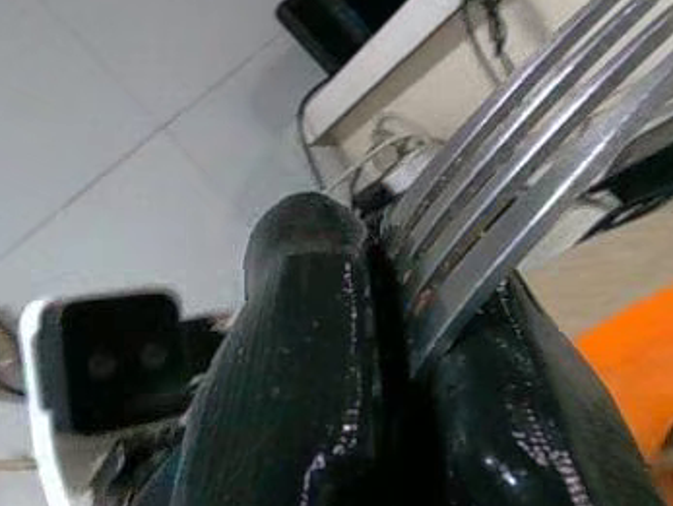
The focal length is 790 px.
Operator: depth from camera for the spot at pixel column 295, row 105
Robot: about 0.96 m
Operator: Given the spot at pixel column 115, row 316 and the spot at pixel column 518, row 398, return the one farther from the camera.
Robot: the spot at pixel column 115, row 316
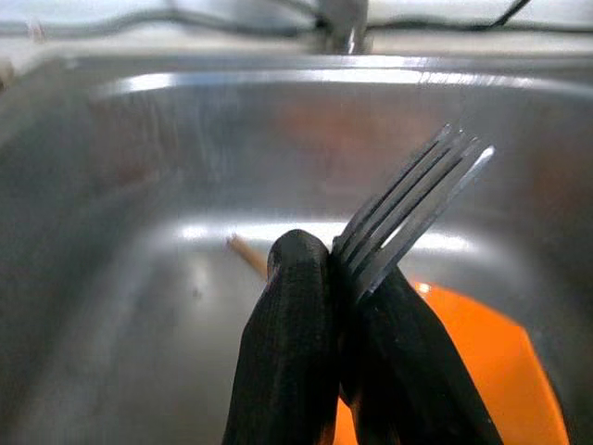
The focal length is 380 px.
Operator: depth from camera for the metal fork at column 417, row 208
Robot: about 0.07 m
Operator: Given the spot at pixel column 75, row 331 and the spot at pixel column 388, row 314, return the one farther from the camera.
Robot: the spot at pixel column 75, row 331
